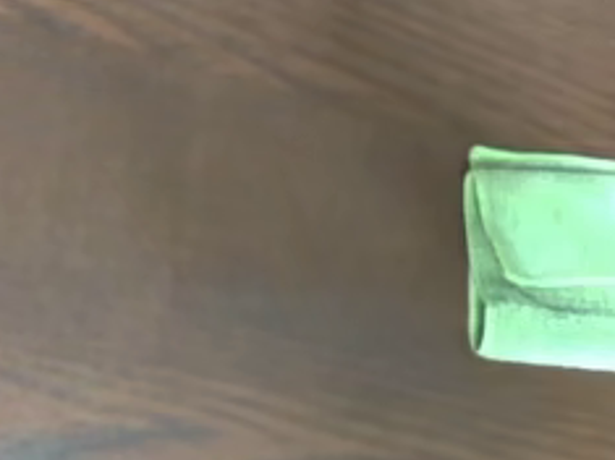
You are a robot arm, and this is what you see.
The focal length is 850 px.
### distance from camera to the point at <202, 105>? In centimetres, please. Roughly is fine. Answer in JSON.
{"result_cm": 45}

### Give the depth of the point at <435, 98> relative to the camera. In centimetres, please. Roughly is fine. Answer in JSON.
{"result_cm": 47}

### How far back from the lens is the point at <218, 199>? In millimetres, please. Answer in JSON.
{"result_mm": 431}

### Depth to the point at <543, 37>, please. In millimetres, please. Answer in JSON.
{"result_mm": 496}

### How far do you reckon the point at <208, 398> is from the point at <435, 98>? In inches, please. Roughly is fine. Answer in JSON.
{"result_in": 8}

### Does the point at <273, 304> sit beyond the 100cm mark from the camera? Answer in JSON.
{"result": false}

